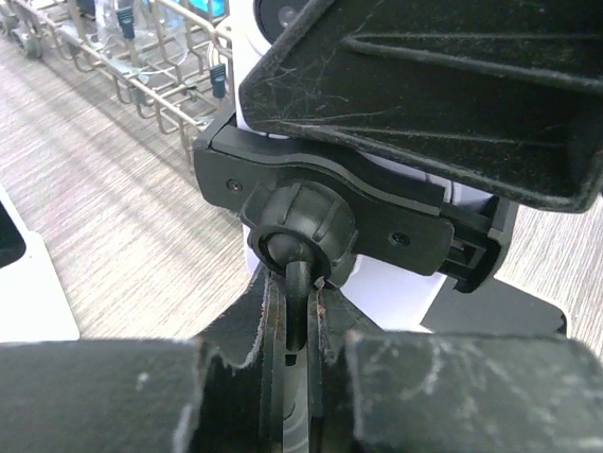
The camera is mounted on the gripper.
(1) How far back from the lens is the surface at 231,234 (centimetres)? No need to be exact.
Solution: The surface at 231,234 sits about 34 cm away.
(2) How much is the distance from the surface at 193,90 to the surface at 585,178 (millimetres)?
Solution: About 369 mm, straight-line.
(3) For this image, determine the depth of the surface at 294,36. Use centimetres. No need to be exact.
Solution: 8 cm.
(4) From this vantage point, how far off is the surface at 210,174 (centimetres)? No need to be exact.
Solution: Estimated at 12 cm.
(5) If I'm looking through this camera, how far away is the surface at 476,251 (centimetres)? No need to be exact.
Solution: That's 11 cm.
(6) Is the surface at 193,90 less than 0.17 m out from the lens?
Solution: no
